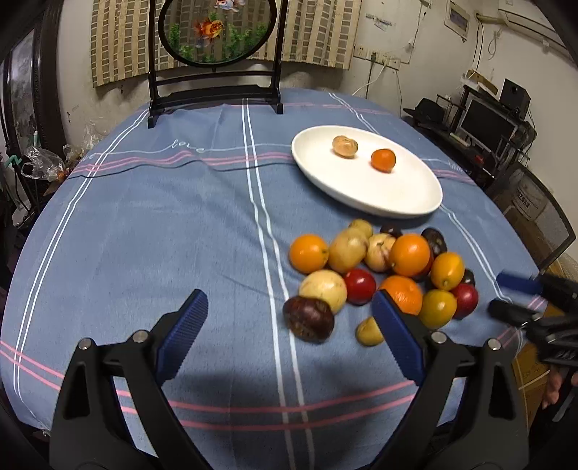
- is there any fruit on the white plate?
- yes, two pieces
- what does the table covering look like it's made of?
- fabric or cloth-like material
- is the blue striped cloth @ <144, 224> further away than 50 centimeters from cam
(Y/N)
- N
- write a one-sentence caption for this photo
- A robot gripper reaches over a table covered in a blue striped cloth, with assorted fruit and a white plate on it.
